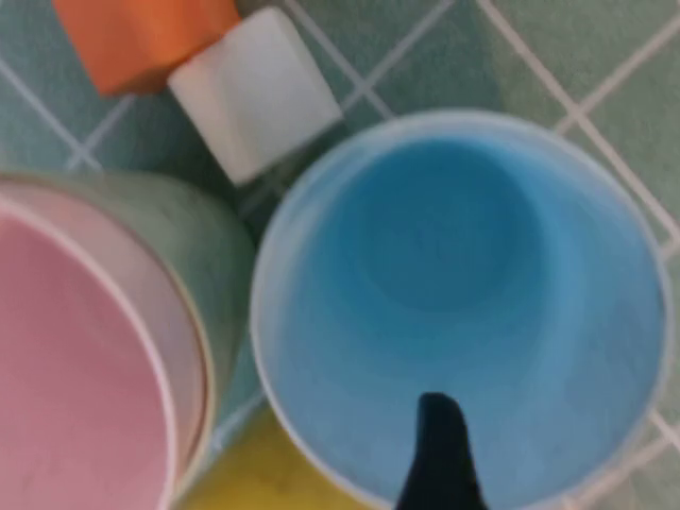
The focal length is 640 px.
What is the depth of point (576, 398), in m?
0.143
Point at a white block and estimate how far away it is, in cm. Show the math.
Position in the image: (256, 89)
Edges: (198, 131), (312, 57)
Span in pixels = √((312 - 198)² + (131 - 57)²) = 136 px
True span ≈ 3.6 cm
Depth = focal length · true span / span in pixels = 640 · 3.6 / 136 = 16.9 cm
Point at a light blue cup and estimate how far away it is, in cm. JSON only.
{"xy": [457, 299], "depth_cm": 19.7}
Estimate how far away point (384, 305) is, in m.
0.196
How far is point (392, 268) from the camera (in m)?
0.198
